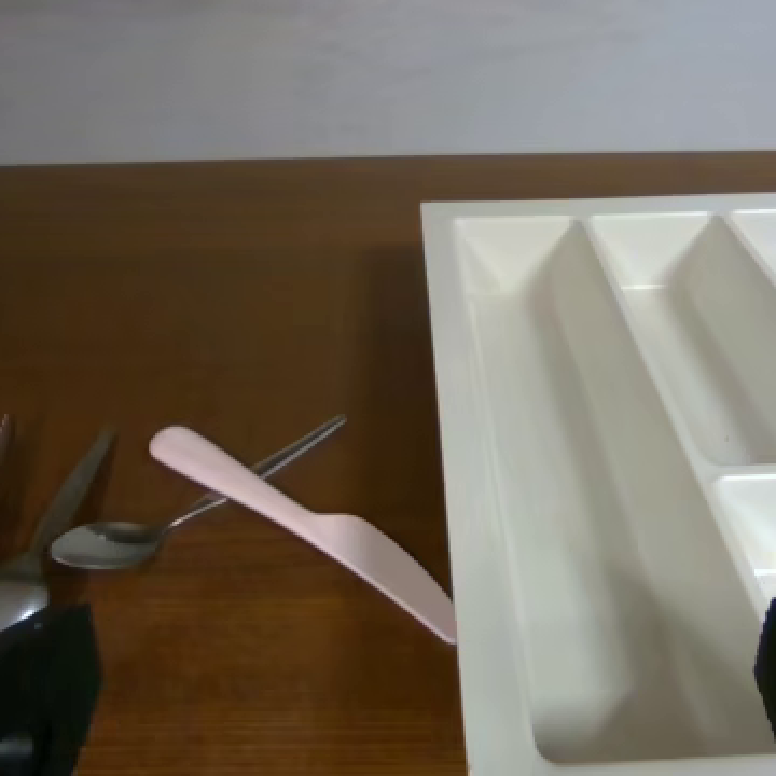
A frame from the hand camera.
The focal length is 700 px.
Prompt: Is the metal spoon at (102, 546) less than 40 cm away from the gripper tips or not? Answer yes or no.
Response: yes

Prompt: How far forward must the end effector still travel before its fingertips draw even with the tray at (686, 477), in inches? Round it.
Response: About 6 in.

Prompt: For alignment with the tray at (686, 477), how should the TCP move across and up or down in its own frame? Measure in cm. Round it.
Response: Move the gripper 9 cm right and 7 cm down.

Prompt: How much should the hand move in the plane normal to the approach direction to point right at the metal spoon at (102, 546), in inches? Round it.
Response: Move 5 in left and 4 in down.

